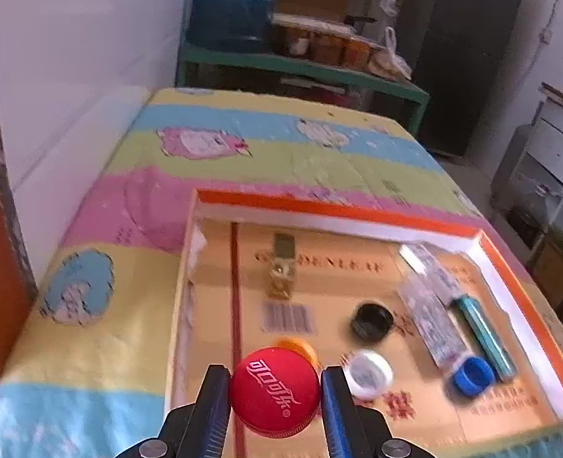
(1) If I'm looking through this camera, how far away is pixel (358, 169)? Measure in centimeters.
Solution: 50.6 cm.
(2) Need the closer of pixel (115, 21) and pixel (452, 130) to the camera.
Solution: Pixel (115, 21).
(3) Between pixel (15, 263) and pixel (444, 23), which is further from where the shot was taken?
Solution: Pixel (444, 23).
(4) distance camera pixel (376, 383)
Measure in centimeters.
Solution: 21.9 cm.
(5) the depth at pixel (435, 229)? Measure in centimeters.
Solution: 36.7 cm.
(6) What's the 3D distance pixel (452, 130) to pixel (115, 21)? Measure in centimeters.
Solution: 232.0 cm.
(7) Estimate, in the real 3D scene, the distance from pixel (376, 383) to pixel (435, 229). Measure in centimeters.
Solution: 20.2 cm.
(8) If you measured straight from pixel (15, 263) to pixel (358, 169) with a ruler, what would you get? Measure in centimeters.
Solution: 42.2 cm.
